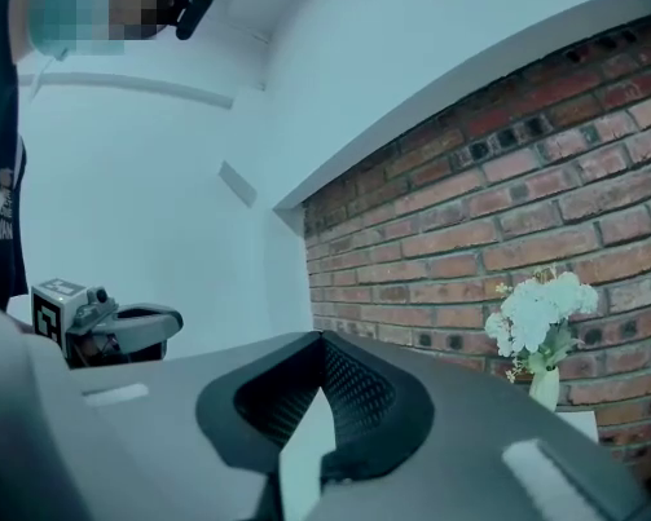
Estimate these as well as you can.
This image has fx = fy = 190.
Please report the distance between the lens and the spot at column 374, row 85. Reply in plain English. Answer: Its depth is about 13.3 inches.
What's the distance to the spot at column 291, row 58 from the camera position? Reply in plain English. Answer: It's 25.9 inches away.
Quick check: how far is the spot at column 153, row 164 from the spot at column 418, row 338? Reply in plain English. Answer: Close to 46.9 inches.
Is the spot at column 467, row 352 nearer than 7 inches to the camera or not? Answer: Nope
